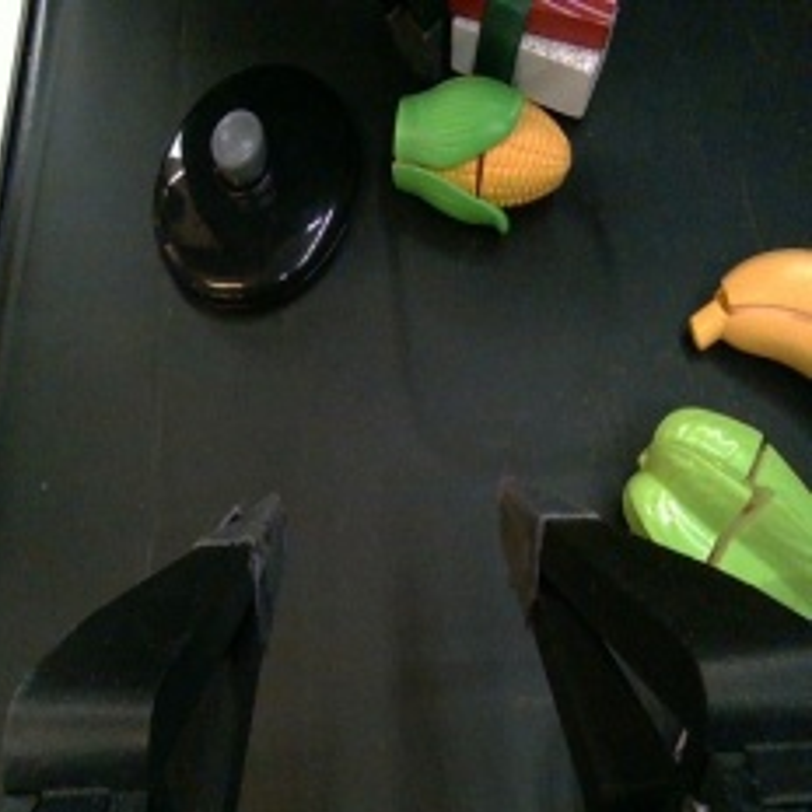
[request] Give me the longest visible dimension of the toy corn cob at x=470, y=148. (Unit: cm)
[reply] About 7.4 centimeters
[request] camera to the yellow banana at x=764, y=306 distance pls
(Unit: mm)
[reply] About 216 millimeters
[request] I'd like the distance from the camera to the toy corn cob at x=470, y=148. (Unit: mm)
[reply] About 241 millimeters
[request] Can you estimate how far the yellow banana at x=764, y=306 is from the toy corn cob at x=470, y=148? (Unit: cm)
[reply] About 12.8 centimeters
